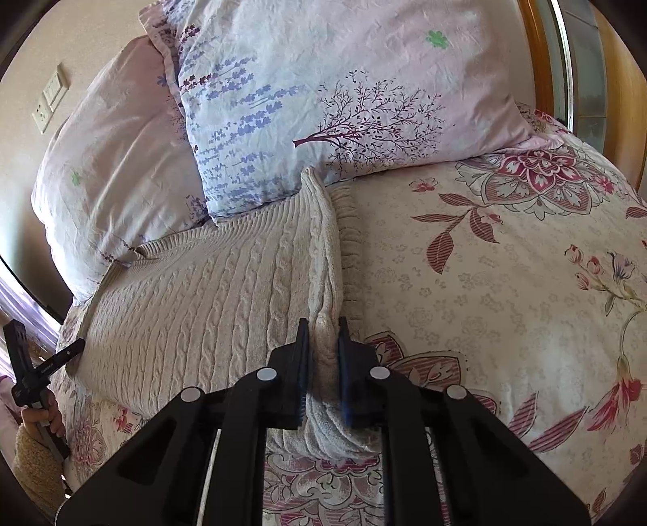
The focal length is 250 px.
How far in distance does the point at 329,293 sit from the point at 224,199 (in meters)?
0.20

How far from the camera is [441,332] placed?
0.12 meters

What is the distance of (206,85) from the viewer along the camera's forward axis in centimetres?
20.5

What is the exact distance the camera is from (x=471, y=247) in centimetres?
15.1

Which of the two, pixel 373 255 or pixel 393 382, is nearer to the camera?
pixel 393 382

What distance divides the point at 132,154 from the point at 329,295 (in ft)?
1.07

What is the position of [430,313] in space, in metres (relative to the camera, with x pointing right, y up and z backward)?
(0.062, -0.029, -0.134)

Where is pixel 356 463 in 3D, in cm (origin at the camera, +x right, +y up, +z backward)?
(1.6, -9.7, -9.1)

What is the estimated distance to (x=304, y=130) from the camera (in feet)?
0.68

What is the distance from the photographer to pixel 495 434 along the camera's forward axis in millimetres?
44

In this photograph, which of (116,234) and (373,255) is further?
(116,234)

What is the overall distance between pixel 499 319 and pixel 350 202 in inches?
6.22

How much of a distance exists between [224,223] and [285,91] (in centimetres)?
16.7

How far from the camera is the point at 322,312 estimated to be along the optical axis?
0.428 feet

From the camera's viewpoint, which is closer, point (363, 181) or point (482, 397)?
point (482, 397)

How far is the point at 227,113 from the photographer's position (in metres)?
0.21

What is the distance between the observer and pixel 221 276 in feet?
0.67

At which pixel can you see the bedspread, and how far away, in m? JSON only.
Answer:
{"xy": [506, 283], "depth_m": 0.122}

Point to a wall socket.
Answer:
(51, 101)
